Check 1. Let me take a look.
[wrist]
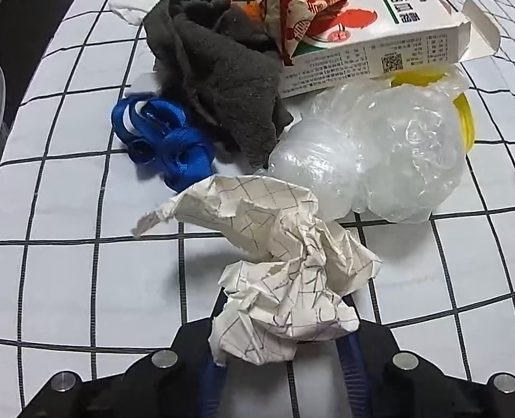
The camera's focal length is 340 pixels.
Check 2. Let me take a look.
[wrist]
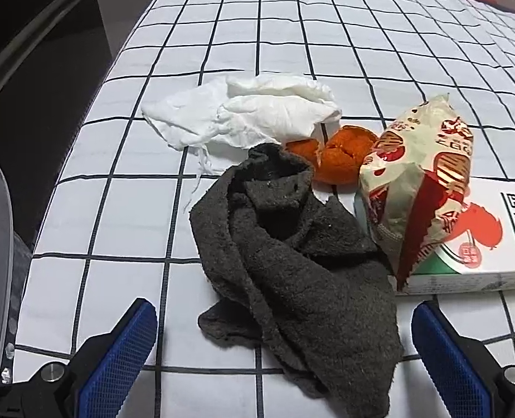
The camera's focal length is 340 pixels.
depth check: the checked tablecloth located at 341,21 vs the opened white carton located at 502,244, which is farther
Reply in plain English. Between the opened white carton located at 502,244 and the checked tablecloth located at 341,21, the one that lies farther from the camera is the checked tablecloth.
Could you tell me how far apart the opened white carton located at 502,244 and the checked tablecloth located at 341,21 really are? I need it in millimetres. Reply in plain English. The estimated distance from the checked tablecloth located at 341,21 to the opened white carton located at 502,244 is 254 mm.
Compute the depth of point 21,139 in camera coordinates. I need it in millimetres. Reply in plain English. Point 21,139 sits 502 mm from the camera.
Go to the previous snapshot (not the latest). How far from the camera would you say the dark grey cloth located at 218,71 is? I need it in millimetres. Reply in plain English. The depth of the dark grey cloth located at 218,71 is 133 mm.
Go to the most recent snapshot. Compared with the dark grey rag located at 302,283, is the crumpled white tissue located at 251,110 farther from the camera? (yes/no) yes
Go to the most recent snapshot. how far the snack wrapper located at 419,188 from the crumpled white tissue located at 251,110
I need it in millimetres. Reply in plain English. The distance from the snack wrapper located at 419,188 to the crumpled white tissue located at 251,110 is 107 mm.
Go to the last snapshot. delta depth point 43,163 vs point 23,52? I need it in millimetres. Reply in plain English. Along the optical axis, point 43,163 is offset behind point 23,52 by 116 mm.
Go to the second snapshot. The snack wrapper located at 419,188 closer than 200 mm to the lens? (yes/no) yes
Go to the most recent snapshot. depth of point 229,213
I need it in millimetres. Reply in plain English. From the lens, point 229,213 is about 105 mm away.
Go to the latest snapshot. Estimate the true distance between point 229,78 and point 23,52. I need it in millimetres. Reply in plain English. The estimated distance from point 23,52 to point 229,78 is 522 mm.
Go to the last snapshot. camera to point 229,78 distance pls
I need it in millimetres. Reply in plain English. The distance between the lens and point 229,78 is 210 mm.
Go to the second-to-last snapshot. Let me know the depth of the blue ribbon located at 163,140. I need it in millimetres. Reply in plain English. The depth at the blue ribbon located at 163,140 is 141 mm.
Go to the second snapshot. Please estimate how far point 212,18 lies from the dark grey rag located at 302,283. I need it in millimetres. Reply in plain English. The 3D distance between point 212,18 and the dark grey rag located at 302,283 comes to 279 mm.
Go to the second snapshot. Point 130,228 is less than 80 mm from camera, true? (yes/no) no
